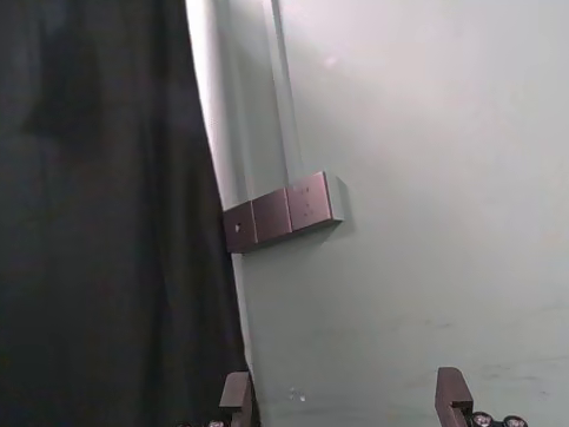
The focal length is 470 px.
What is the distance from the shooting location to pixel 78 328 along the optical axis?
0.78m

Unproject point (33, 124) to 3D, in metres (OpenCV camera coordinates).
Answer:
(-0.436, -0.155, 0.829)

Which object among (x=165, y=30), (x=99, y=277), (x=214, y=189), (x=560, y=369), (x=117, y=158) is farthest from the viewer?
(x=165, y=30)

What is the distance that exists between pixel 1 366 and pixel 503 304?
73.6 cm

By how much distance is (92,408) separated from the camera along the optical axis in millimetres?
762

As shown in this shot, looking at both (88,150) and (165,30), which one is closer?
(88,150)

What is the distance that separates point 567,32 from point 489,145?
0.556ft

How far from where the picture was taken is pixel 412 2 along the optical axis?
2.368 ft

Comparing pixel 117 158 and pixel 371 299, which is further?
pixel 117 158

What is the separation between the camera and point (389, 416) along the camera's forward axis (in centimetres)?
71.1

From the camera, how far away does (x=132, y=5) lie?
3.287 ft

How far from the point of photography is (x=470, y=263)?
64.3 cm

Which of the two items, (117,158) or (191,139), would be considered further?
(191,139)

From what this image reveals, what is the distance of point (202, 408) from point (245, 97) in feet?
1.98

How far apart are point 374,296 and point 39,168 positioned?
60.6 cm

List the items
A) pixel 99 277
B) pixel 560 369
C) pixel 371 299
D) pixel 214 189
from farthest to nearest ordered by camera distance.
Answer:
1. pixel 214 189
2. pixel 99 277
3. pixel 371 299
4. pixel 560 369

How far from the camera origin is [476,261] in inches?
25.06

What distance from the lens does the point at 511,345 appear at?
0.60m

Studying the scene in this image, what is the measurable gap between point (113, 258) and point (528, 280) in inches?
26.19

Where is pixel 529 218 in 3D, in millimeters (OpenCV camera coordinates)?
(324, 7, 593)

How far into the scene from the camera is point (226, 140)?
0.97 meters

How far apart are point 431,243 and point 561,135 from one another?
227mm

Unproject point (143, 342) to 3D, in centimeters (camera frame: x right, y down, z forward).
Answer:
(-24.5, 22.5, 82.2)
